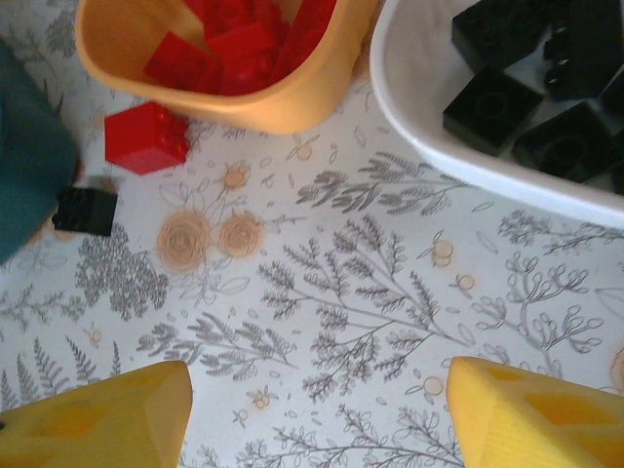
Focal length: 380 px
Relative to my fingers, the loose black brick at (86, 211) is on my left.
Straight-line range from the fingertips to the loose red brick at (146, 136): 8 in.
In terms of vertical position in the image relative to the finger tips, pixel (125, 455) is further down.
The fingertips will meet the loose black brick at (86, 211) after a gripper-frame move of 6 in left, 1 in down and 7 in forward.
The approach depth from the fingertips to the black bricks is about 5 in.
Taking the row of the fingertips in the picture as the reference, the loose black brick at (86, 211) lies above it.
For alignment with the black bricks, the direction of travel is right.
